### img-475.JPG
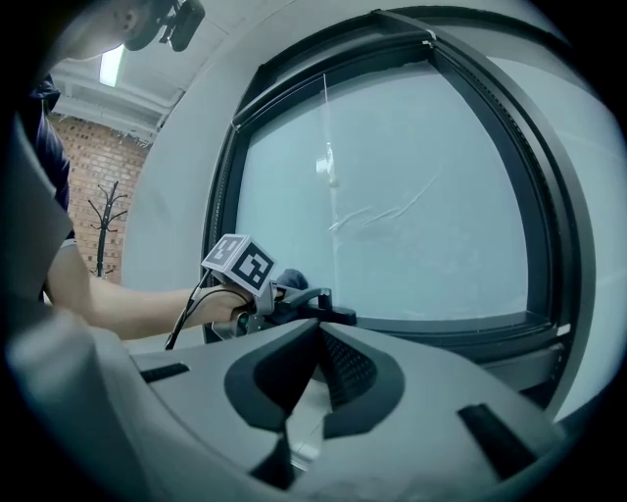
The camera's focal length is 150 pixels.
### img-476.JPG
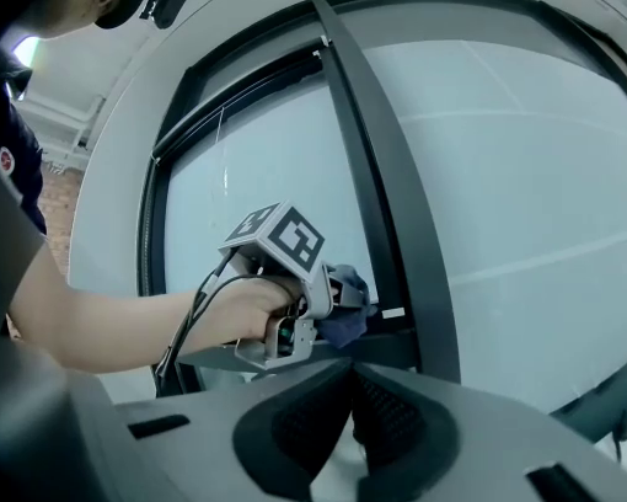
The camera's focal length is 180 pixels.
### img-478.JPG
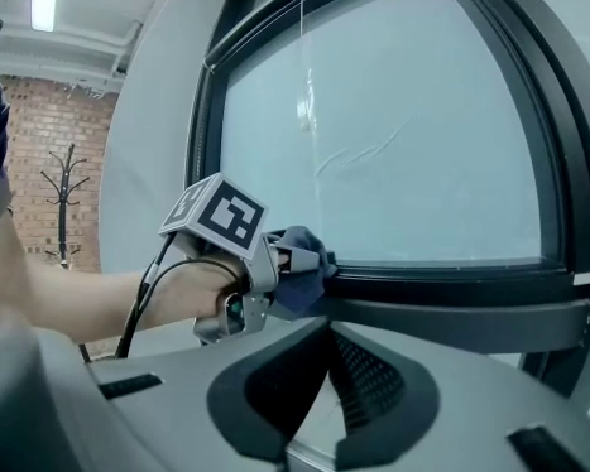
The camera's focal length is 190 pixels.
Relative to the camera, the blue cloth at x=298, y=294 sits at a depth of 25 centimetres.
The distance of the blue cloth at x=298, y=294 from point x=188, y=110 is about 76 centimetres.
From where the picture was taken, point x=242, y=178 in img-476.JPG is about 54 centimetres away.
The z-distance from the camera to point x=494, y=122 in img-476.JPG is 27 centimetres.
